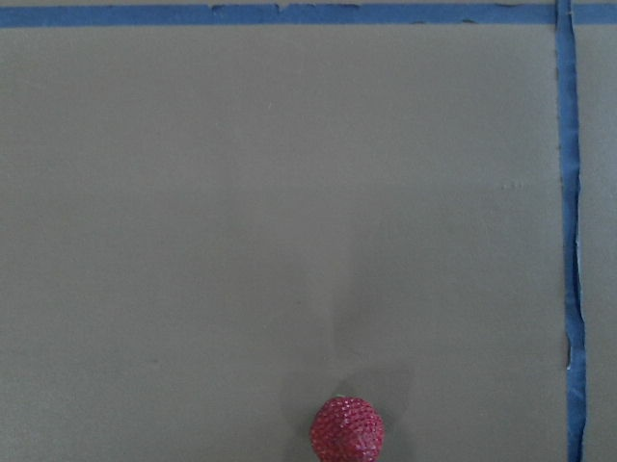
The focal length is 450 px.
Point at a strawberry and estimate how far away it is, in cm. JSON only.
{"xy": [348, 427], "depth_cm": 18.7}
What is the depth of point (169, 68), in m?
0.206
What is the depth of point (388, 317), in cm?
20.9
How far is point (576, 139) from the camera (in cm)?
21.3
